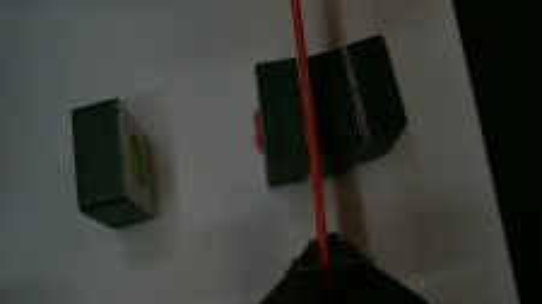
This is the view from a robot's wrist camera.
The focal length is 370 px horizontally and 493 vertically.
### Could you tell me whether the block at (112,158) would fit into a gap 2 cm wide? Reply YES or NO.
NO

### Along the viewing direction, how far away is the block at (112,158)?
6.1 in

